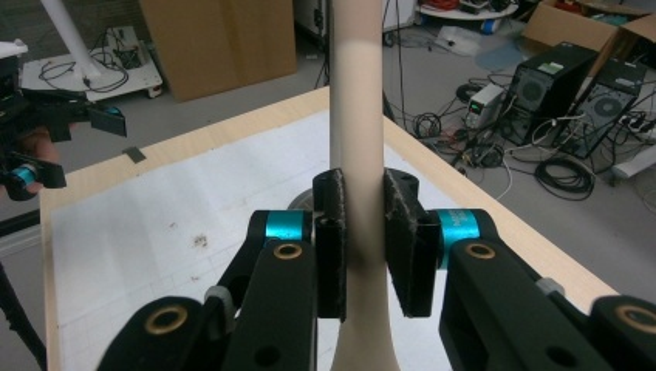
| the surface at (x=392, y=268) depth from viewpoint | 0.09m |
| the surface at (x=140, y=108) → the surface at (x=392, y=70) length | 1.53m |
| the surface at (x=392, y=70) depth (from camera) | 2.18m |
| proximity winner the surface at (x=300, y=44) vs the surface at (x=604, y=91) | the surface at (x=604, y=91) |
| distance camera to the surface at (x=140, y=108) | 1.85m |
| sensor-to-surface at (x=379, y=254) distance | 0.10m |
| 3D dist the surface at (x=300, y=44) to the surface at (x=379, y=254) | 2.59m |
